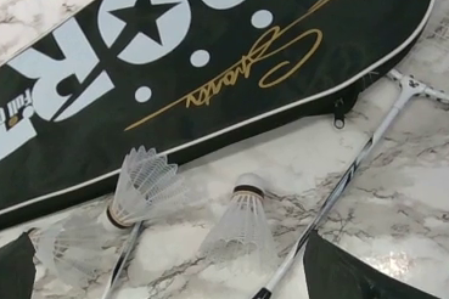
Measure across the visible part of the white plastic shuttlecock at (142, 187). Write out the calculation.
Real size ≈ 5.9 cm
Endpoints: (130, 151), (153, 217)
Size in the image = √((153 − 130)² + (217 − 151)²) = 70 px
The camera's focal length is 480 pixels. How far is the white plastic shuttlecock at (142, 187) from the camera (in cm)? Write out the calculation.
Depth = focal length × real size / size in the image = 480 × 5.9 / 70 = 40.5 cm
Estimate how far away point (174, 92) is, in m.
0.440
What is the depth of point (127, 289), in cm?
42.0
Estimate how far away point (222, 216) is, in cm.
38.2
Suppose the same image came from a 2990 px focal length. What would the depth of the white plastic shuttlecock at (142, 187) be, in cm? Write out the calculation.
Depth = focal length × real size / size in the image = 2990 × 5.9 / 70 = 252.0 cm
